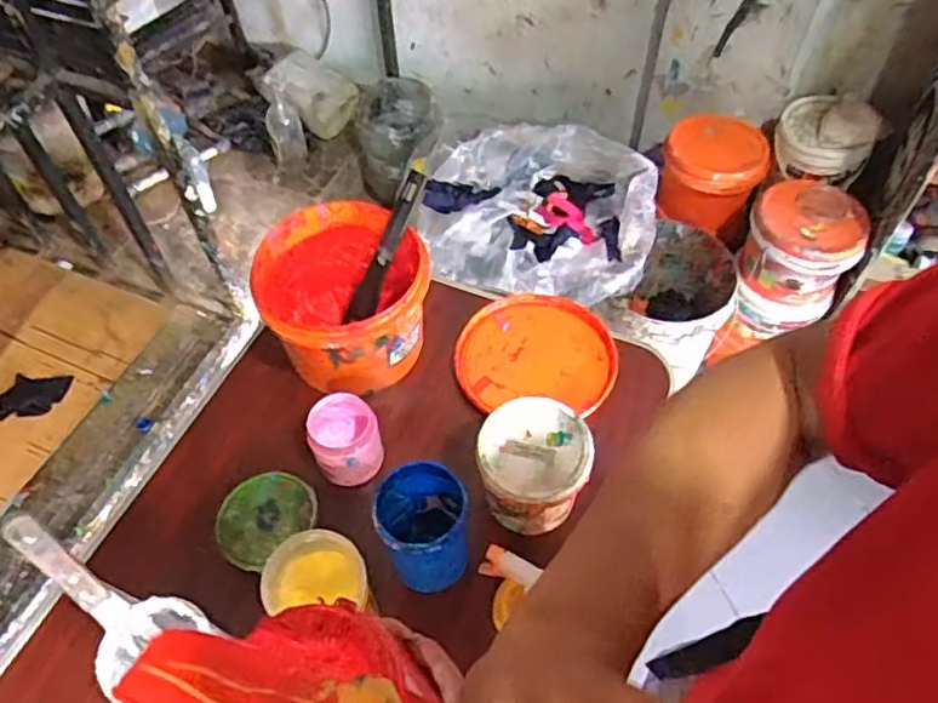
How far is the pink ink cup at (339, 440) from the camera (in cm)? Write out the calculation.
Edge pixels: (344, 393), (345, 487)
Real size ≈ 12.0 cm
Size in pixels = √((345 - 344)² + (487 - 393)²) = 94 px
Focal length ≈ 700 px
Distance from the camera = focal length · real size / size in pixels = 700 · 12.0 / 94 = 89.4 cm
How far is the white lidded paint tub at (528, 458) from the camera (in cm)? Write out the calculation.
Edge pixels: (533, 396), (533, 536)
Real size ≈ 16.5 cm
Size in pixels = 536 - 396 = 140 px
Distance from the camera = focal length · real size / size in pixels = 700 · 16.5 / 140 = 82.5 cm
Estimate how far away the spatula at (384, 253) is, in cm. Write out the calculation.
Edge pixels: (420, 163), (356, 321)
Real size ≈ 23.2 cm
Size in pixels = √((420 - 356)² + (321 - 163)²) = 170 px
Distance from the camera = focal length · real size / size in pixels = 700 · 23.2 / 170 = 95.5 cm
